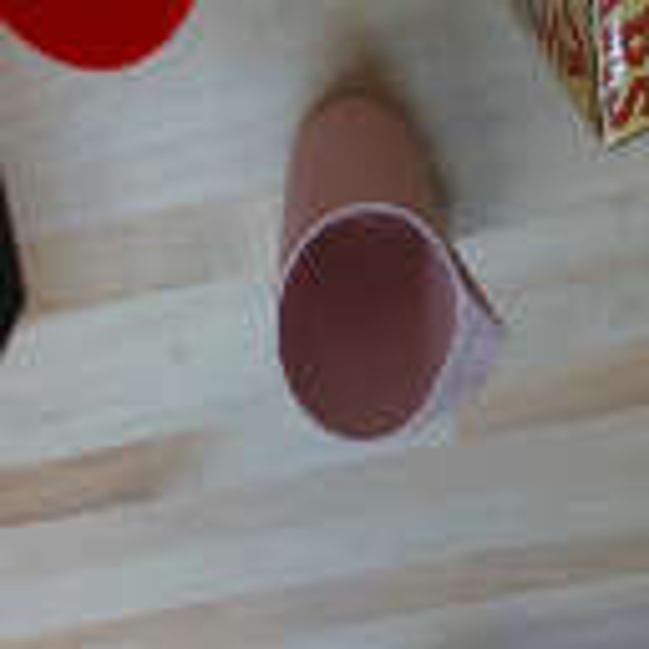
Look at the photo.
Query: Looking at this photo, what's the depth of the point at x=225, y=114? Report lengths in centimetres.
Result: Approximately 32.1 cm.
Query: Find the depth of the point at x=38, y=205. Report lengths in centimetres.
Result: Approximately 33.8 cm.
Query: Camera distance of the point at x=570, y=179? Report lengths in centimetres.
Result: Approximately 33.7 cm.
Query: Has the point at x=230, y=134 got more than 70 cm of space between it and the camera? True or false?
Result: False.
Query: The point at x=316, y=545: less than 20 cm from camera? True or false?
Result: False.
